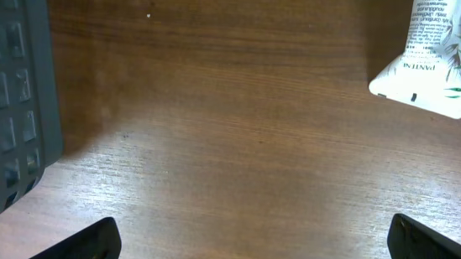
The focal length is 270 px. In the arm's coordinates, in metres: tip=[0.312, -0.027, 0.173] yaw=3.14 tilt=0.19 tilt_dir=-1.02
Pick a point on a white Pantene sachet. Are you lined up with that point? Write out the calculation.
White Pantene sachet: at (421, 80)
Going straight down, the gripper lands at: (273, 115)
Error right in the image: about 0.112 m
Error up in the image: about 0.041 m
Image right, in the arm's axes = (cos(yaw), sin(yaw)) = (cos(3.14), sin(3.14)) = (-1.000, 0.002)
Image up, in the arm's axes = (-sin(yaw), cos(yaw)) = (-0.002, -1.000)
Move = error right * image right + error up * image up = 0.112 * (-1.000, 0.002) + 0.041 * (-0.002, -1.000) = (-0.112, -0.041) m
New position = tip + move = (0.312, -0.027) + (-0.112, -0.041) = (0.200, -0.068) m
Distance to move = sqrt((-0.112)^2 + (-0.041)^2) = 0.119 m
Lined up (within 0.02 m)? 0.119 >= 0.02, so no
